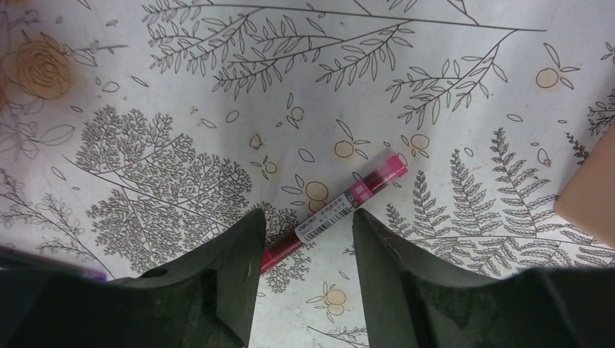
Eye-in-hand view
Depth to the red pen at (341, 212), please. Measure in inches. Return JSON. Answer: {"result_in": 5.9}
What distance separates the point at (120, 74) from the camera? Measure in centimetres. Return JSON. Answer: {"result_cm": 14.4}
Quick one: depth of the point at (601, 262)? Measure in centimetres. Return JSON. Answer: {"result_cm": 14.7}
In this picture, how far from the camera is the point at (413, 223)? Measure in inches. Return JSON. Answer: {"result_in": 5.9}
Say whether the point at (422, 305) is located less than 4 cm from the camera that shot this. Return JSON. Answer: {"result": false}
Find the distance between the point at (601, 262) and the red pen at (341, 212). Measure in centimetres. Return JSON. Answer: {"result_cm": 12.6}
